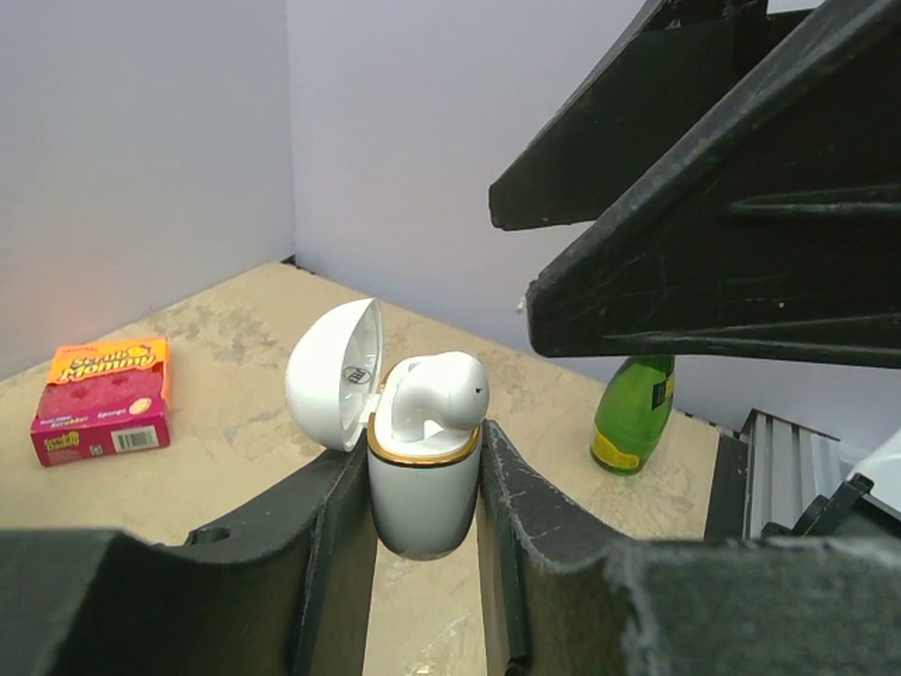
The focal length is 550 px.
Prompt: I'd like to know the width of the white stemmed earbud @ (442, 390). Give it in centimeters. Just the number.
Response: 1.8

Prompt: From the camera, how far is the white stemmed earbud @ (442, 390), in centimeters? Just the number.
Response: 9.6

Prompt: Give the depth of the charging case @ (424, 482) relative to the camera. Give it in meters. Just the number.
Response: 0.100

